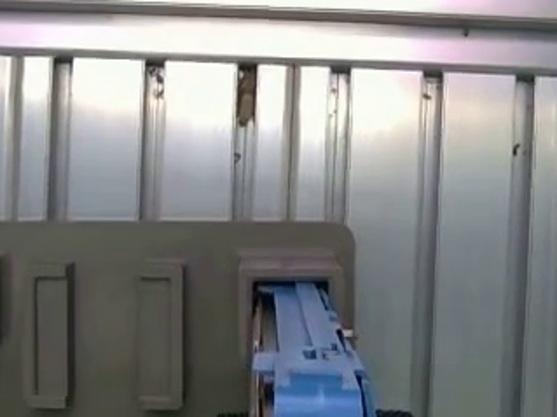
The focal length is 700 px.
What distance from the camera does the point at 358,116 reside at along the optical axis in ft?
0.977

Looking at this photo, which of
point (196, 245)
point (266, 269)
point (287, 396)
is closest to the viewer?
point (287, 396)

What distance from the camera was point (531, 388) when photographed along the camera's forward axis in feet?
0.999

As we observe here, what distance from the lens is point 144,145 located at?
298 millimetres

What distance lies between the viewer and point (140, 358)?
11.35 inches

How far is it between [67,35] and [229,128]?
0.265 feet

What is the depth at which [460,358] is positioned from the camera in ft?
0.995

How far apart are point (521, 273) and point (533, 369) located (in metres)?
0.042

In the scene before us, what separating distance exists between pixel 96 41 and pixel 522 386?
23.7cm

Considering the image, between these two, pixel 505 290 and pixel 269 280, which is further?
pixel 505 290

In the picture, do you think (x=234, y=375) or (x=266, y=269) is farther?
(x=234, y=375)

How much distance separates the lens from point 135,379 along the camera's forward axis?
0.954 feet

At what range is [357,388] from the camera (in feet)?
0.453

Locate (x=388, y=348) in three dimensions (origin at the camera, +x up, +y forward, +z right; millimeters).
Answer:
(-60, 302, 47)

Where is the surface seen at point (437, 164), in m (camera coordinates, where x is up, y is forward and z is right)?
(0.019, 0.301, 0.069)

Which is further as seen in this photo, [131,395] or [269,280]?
[131,395]

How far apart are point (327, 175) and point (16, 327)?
0.479 ft

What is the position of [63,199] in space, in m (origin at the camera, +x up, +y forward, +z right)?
(0.004, 0.298, -0.093)

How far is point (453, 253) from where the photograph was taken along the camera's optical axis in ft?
0.989

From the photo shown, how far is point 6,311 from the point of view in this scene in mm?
288

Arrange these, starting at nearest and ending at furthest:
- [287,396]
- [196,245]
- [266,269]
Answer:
[287,396] < [266,269] < [196,245]

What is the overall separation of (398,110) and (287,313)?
0.408 ft

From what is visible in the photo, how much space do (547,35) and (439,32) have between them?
0.047 meters
